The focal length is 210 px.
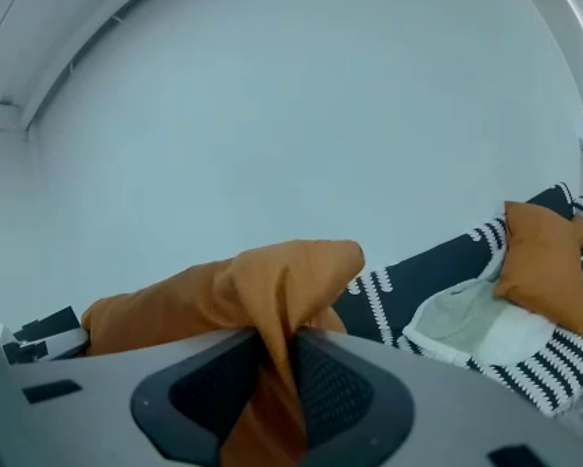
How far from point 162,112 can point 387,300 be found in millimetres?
1426

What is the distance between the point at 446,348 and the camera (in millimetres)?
565

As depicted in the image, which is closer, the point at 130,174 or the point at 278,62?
the point at 278,62

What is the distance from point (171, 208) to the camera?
0.972m

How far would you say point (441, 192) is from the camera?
0.797 m

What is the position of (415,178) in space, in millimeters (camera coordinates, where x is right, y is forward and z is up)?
(532, 803, 231)

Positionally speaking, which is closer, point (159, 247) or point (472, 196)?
point (472, 196)

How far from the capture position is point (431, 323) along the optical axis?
0.682 m

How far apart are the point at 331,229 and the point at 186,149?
31.22 inches

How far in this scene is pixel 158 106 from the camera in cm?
87.2

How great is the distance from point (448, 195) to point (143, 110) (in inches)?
63.22

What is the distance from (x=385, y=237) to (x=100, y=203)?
5.491ft

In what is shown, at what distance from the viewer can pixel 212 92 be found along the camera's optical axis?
2.723 feet

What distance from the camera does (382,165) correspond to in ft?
2.664

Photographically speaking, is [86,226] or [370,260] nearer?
[370,260]

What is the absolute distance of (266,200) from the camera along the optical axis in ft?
2.973

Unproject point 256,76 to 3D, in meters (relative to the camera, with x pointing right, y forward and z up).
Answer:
(-0.152, 0.792, 0.715)

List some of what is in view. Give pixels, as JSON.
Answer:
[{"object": "fabric", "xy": [274, 292]}]
